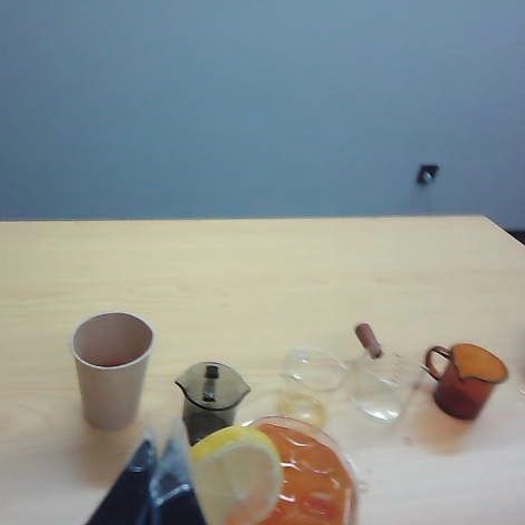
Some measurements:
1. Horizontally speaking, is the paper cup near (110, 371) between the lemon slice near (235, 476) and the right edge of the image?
no
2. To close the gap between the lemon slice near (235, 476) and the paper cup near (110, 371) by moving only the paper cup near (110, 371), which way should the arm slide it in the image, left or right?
right
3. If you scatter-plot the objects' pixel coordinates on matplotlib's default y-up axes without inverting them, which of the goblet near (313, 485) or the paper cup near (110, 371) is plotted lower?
the paper cup
